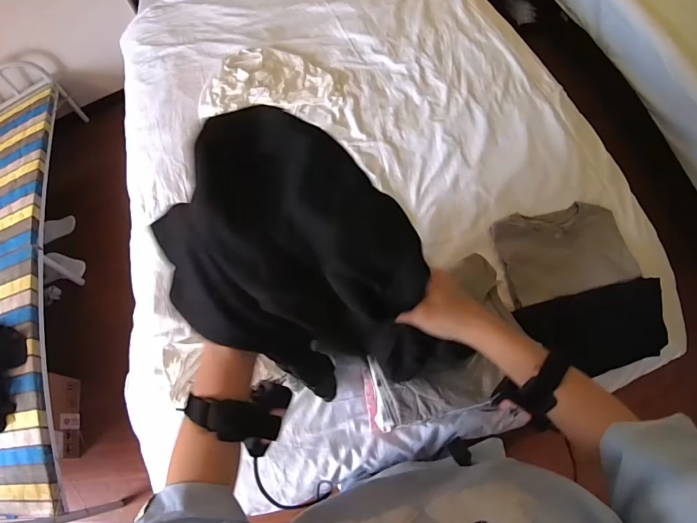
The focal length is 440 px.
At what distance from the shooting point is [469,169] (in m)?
0.96

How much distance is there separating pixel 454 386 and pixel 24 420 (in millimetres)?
1174

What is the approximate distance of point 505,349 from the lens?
382 mm

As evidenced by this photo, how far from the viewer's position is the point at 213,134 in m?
0.28

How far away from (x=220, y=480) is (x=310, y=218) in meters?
0.23

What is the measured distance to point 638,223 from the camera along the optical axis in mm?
848

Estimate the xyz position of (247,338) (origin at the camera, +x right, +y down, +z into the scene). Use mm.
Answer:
(-79, 61, 336)

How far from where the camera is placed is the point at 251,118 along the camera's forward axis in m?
0.28

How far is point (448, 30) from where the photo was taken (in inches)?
45.29

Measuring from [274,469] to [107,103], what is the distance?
74.93 inches

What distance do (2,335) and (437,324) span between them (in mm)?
1347

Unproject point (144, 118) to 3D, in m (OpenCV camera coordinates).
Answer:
(-0.579, -0.417, 1.116)

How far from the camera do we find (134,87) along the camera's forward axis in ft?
3.87

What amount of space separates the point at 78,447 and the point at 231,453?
1.37 metres

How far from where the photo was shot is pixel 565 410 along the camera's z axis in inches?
13.41

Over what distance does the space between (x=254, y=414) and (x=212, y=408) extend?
3.6 centimetres

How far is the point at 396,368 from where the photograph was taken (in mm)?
557

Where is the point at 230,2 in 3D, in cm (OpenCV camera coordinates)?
(-37.3, -88.4, 125.7)
